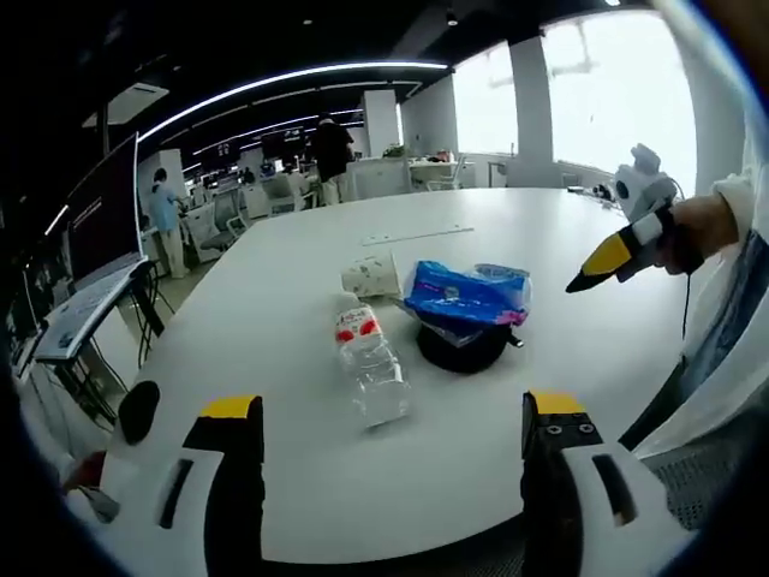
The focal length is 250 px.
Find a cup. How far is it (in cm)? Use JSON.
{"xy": [373, 275], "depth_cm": 35.9}
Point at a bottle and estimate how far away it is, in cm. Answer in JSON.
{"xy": [373, 369], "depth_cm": 21.4}
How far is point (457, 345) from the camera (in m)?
0.242
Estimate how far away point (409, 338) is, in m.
0.307
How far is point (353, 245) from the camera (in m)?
0.603
